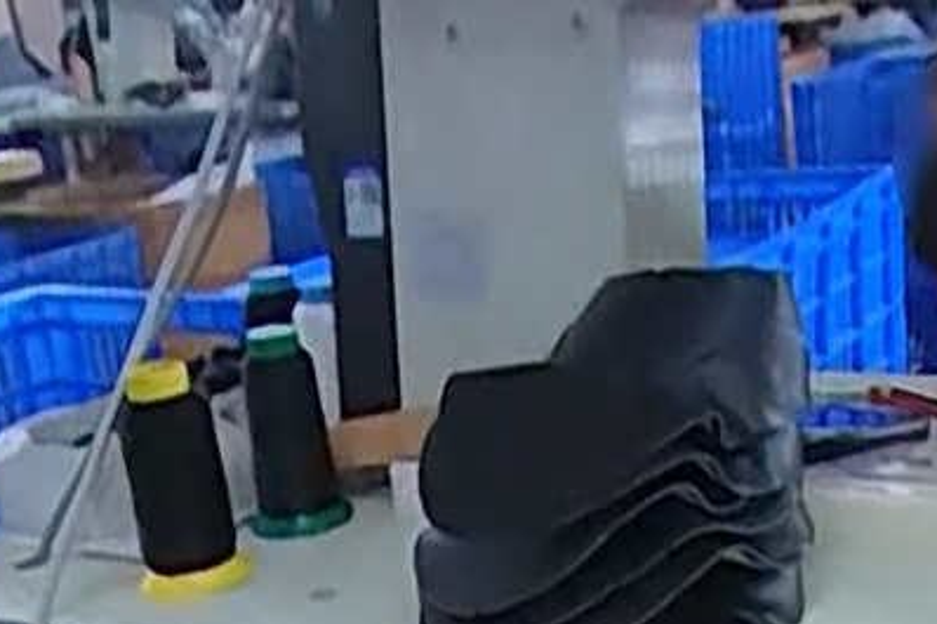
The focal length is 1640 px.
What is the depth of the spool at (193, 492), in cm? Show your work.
Opposite edges: (164, 358), (197, 594)
Real span ≈ 13.5 cm
Span in pixels = √((197 − 164)² + (594 − 358)²) = 238 px
Distance from the camera = focal length × real span / span in pixels = 1640 × 13.5 / 238 = 93.0 cm
